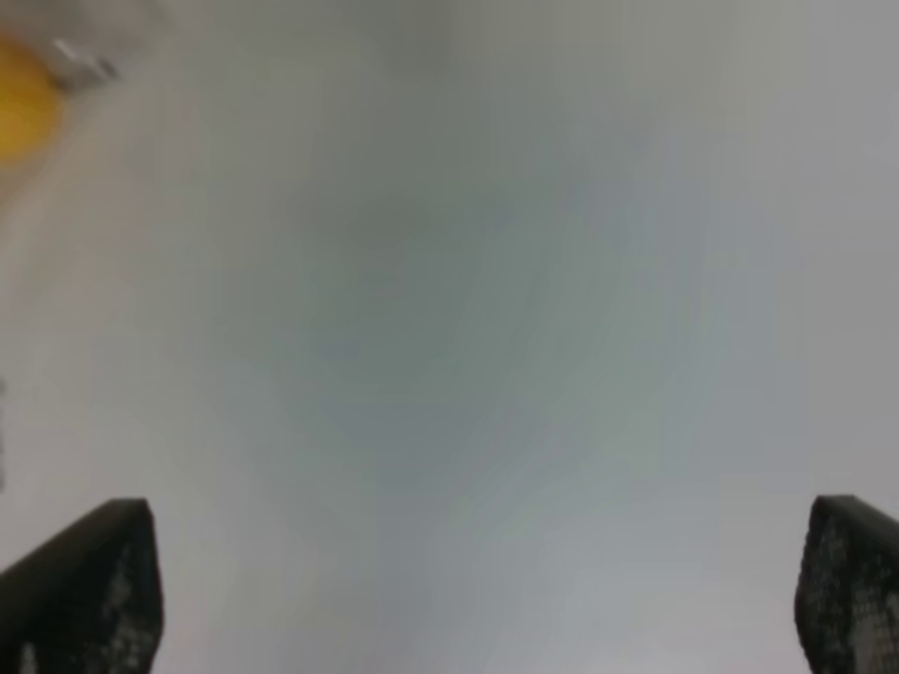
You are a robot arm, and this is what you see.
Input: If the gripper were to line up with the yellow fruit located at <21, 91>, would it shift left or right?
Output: The lateral correction needed for the yellow fruit located at <21, 91> is to the left.
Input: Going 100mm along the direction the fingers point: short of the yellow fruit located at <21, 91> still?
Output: Yes
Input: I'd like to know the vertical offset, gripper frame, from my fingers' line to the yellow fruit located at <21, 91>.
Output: In the wrist camera image, the vertical offset of the yellow fruit located at <21, 91> from the gripper's pointing line is 45mm up.
